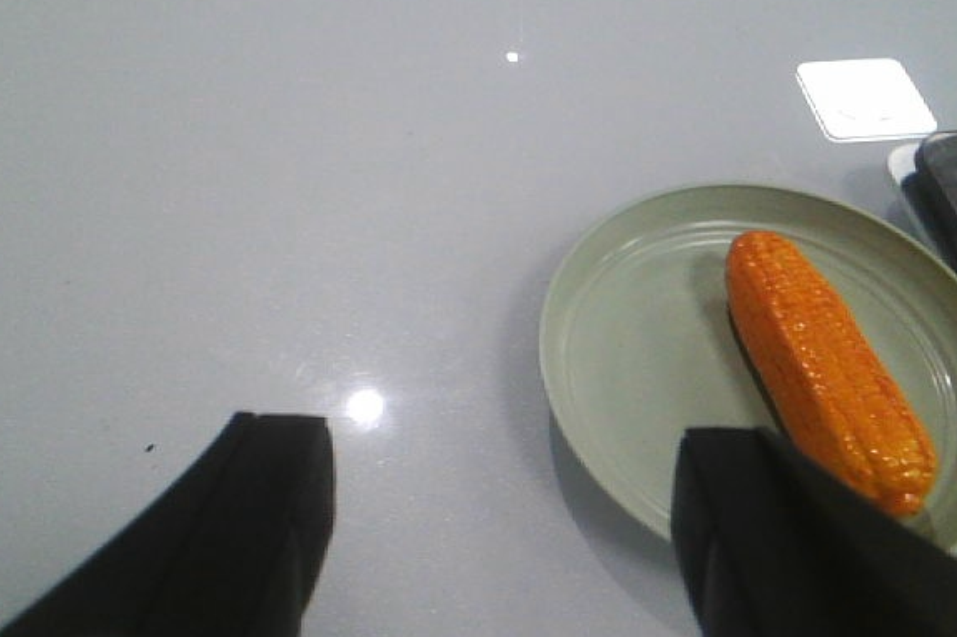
**Question:** I need to know which is nearer the camera, the plate located at (x=639, y=358) or the corn located at (x=844, y=411).
**Answer:** corn

**Question:** How wide is the corn located at (x=844, y=411), so I know how far to open the claw in millimeters? No need to be exact. Digits only.
**Answer:** 43

**Question:** The corn located at (x=844, y=411), length end to end in millimeters? No need to be exact. Digits only.
**Answer:** 131

